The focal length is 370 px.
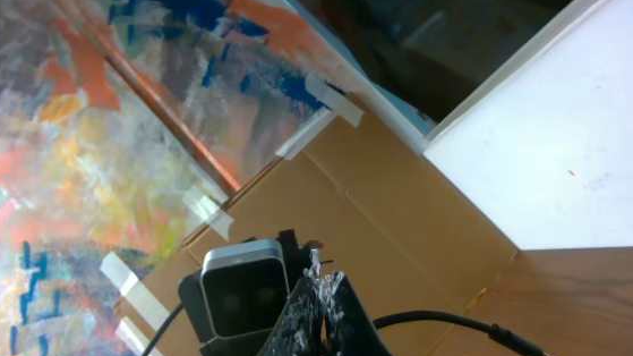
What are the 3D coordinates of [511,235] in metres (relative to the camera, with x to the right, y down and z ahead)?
(0.490, 0.144, 0.924)

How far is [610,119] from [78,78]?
1182 mm

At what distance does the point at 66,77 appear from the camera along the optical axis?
3.252 feet

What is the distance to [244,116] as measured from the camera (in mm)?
995

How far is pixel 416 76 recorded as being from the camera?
3.057 ft

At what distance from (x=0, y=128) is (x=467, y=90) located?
3.825 ft

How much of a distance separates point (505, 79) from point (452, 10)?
185 mm

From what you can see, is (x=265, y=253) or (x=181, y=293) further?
(x=181, y=293)

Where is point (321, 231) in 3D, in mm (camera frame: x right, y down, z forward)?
(12, 135, 926)

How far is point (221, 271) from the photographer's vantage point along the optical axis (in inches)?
7.02

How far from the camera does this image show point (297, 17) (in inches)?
42.22

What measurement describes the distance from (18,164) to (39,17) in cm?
43.2

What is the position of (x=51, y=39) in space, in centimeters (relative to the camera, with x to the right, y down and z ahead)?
(-74.3, -39.0, 101.2)

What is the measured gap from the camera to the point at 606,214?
0.626 metres

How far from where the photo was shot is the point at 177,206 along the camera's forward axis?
3.059 feet

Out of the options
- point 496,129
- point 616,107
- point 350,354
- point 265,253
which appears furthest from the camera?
point 496,129

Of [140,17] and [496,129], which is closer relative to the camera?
[496,129]

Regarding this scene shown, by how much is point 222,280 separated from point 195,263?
0.777 m

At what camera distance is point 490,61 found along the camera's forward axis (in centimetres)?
69.1

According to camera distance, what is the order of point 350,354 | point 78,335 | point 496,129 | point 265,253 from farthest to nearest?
point 78,335 > point 496,129 > point 265,253 > point 350,354

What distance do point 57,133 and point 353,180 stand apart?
791 millimetres

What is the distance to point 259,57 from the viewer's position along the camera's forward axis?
1037 millimetres
